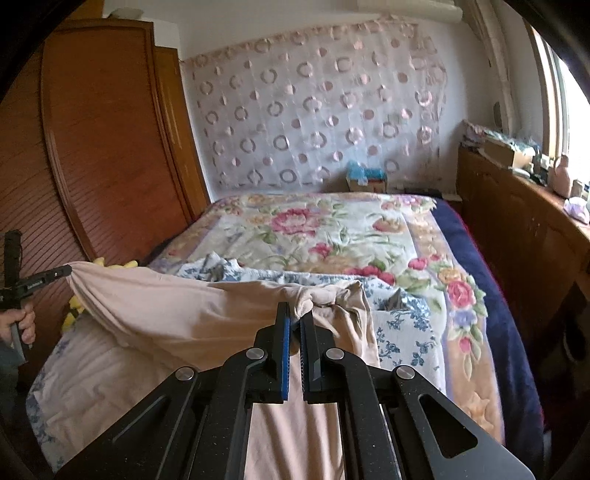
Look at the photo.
1. Find the distance between the point at <180, 214> and the camera.
(A) 122 centimeters
(B) 64 centimeters
A
2. What's the distance to the point at <223, 258> from the camera position?
(A) 44 centimeters
(B) 20 centimeters
(C) 95 centimeters
C
3. Could you estimate how far the bed at <470, 261> is from the camera?
(A) 49 centimeters
(B) 71 centimeters
B
4. Could you estimate how far the point at <362, 225> is from the camera?
(A) 103 centimeters
(B) 60 centimeters
A
5. depth of the point at <480, 170>
(A) 476 centimeters
(B) 56 centimeters
(C) 233 centimeters
(D) 114 centimeters
D
